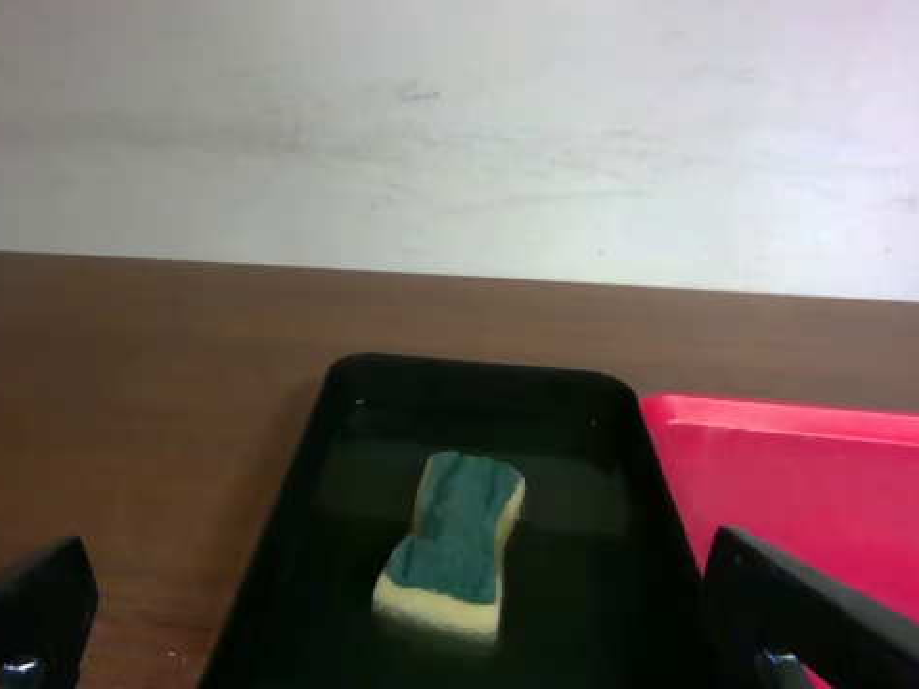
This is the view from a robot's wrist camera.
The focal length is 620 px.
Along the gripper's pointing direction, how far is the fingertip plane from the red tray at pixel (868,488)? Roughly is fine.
About 0.22 meters.

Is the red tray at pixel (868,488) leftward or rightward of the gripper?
Right.

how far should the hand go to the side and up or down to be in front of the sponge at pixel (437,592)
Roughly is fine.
Right: 0.01 meters, then down: 0.13 meters.

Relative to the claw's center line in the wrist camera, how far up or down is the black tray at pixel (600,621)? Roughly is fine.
Down: 0.16 meters.

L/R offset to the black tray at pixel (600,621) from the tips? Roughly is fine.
Right: 0.09 meters.

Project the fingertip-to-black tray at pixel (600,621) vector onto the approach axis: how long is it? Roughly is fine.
About 0.13 meters.

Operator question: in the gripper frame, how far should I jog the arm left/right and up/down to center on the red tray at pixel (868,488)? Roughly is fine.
Right: 0.27 meters, then down: 0.16 meters.

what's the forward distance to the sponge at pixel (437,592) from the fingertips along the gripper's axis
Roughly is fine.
About 0.12 meters.

